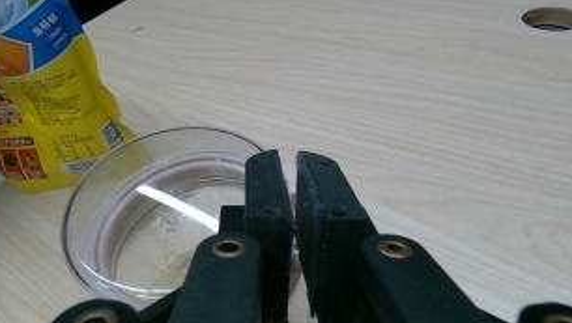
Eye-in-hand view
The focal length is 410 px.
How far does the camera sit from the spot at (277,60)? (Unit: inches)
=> 16.0
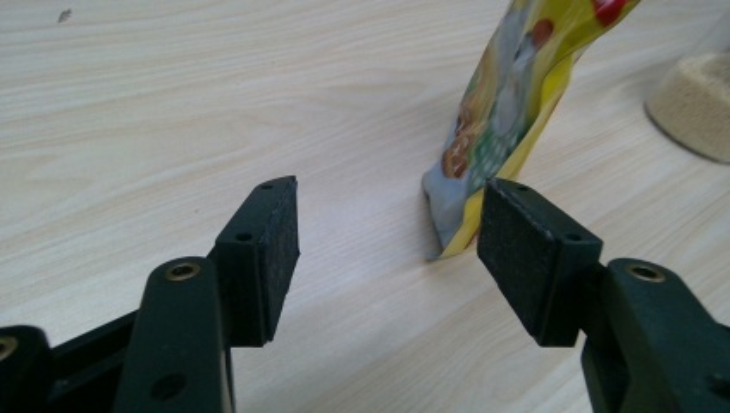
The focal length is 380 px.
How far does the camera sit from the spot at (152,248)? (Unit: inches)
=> 6.2
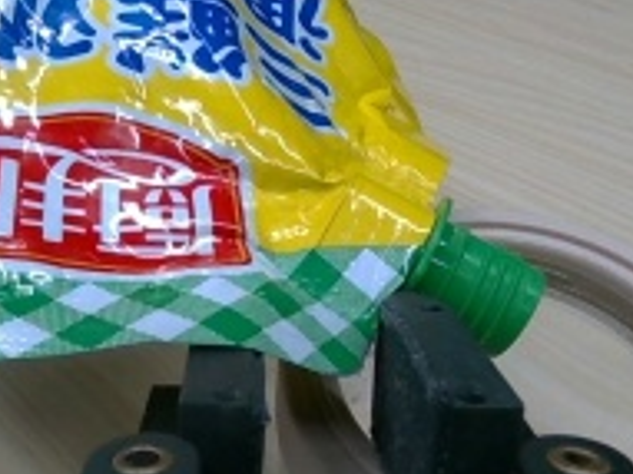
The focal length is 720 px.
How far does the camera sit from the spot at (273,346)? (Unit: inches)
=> 3.4
